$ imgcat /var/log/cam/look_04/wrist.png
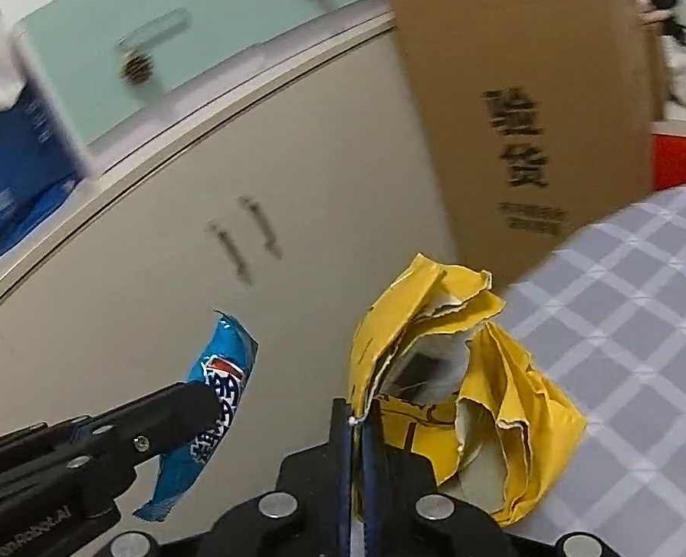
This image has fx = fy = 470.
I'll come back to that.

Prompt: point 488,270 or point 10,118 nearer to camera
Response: Point 10,118

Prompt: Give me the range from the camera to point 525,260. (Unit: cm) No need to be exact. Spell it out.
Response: One hundred five centimetres

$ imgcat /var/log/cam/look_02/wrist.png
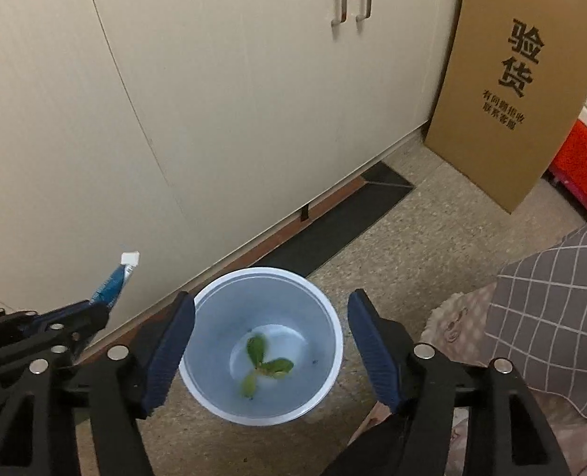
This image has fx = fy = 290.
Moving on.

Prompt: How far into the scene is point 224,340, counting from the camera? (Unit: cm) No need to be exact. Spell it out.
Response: Fifty-seven centimetres

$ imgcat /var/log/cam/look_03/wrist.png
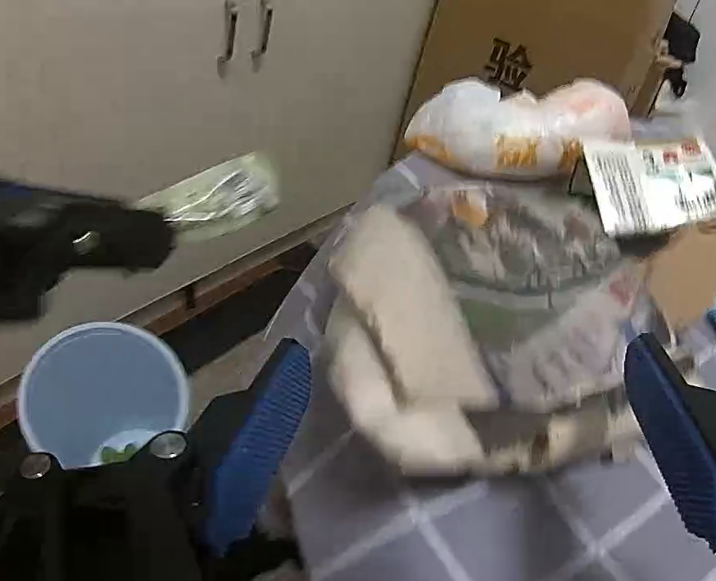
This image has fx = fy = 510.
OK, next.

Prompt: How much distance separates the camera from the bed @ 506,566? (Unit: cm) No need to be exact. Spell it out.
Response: Eleven centimetres

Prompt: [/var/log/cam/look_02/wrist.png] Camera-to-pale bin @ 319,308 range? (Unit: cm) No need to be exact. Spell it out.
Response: Forty-three centimetres

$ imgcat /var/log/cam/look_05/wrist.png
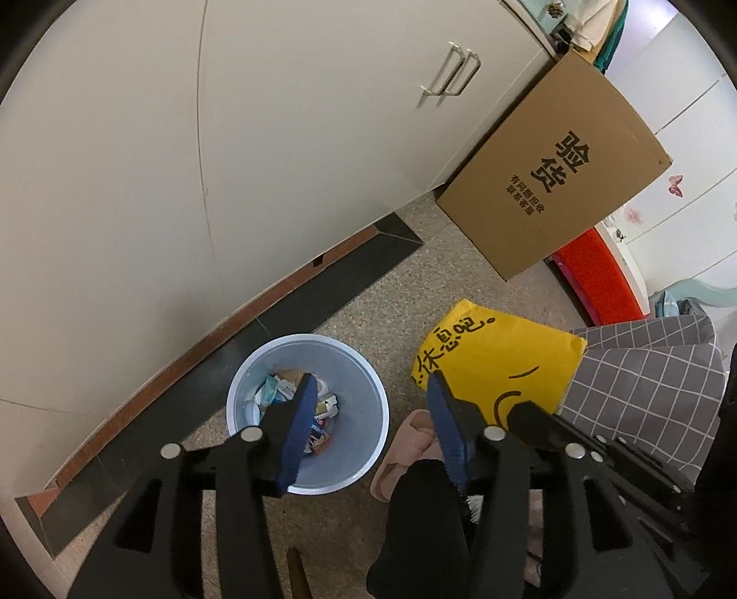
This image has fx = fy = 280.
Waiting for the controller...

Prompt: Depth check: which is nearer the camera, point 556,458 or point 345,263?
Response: Point 556,458

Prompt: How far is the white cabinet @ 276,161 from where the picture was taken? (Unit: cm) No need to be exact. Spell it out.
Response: Twenty-eight centimetres

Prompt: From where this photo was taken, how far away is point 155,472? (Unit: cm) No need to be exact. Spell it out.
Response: Five centimetres

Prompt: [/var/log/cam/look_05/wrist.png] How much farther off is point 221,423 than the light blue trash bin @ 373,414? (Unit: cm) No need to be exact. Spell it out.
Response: Ten centimetres

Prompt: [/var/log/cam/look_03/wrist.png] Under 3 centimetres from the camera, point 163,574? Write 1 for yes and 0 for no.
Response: 0

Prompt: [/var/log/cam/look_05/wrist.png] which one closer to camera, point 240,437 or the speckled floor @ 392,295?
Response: Point 240,437

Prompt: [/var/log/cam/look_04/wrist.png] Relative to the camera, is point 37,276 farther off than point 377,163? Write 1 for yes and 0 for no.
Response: 0

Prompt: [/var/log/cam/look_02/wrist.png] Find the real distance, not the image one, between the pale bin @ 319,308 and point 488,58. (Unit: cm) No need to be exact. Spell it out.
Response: Eighty-two centimetres

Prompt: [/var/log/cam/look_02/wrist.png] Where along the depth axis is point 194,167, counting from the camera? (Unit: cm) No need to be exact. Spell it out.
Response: Forty-two centimetres

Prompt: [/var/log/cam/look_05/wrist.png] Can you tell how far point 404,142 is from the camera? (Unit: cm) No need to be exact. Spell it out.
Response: Forty-seven centimetres

